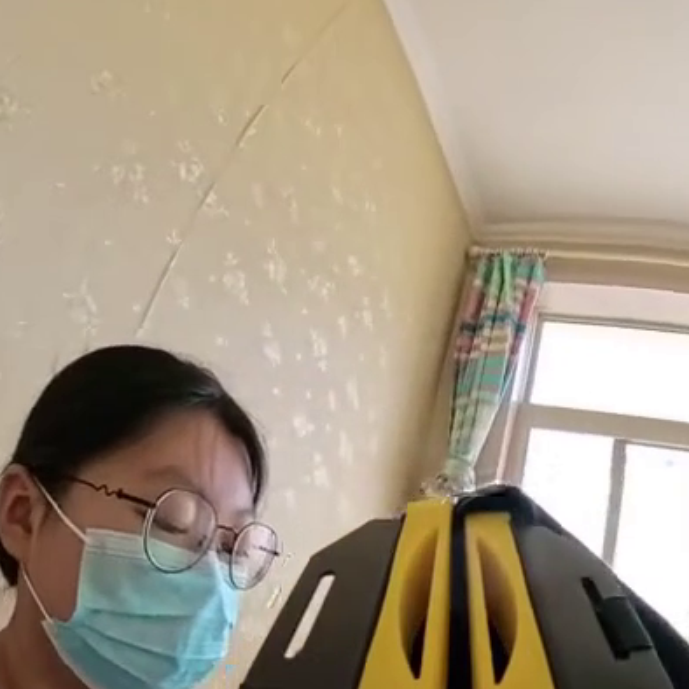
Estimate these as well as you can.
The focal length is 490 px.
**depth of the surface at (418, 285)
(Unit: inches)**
It's about 78.9 inches away.

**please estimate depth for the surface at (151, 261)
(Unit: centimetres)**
I'd say 97.2 centimetres.

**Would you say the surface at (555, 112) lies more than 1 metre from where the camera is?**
yes

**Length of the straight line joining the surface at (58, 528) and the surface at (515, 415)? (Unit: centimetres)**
roughly 212.6 centimetres

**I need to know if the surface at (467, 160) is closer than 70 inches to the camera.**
no

